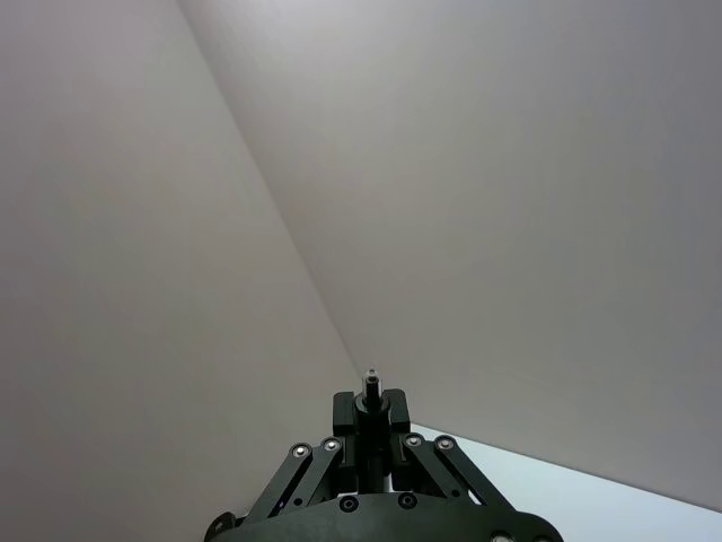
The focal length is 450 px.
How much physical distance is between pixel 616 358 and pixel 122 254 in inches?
30.55

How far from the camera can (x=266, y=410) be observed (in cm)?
91.2

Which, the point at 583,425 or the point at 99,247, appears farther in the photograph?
the point at 99,247

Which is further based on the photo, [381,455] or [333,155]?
[333,155]

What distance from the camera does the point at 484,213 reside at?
50.3 cm

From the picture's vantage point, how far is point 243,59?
79.4 cm

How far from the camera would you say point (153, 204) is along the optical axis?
83.0cm

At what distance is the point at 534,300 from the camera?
0.501m

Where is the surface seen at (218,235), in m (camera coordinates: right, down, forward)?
(-0.282, -0.072, 0.894)

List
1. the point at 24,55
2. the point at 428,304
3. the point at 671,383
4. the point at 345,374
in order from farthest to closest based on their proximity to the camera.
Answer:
the point at 345,374
the point at 24,55
the point at 428,304
the point at 671,383

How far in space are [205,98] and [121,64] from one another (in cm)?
15.9

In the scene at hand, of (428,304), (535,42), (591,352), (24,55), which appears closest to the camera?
(535,42)

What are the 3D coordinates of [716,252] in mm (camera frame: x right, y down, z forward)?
(272, -14, 334)

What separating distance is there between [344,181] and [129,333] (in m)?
0.468

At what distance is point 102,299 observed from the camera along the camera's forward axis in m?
0.768

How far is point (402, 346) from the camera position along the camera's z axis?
0.794 meters

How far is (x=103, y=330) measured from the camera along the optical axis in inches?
30.07

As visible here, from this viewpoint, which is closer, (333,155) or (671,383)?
(671,383)

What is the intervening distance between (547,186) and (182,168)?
0.700m

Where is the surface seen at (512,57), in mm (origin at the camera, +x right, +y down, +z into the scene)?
(137, -190, 392)

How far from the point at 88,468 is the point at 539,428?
71.7 cm

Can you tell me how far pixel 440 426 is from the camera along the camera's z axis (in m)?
0.810

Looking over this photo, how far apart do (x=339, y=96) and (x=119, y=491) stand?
74.4 cm
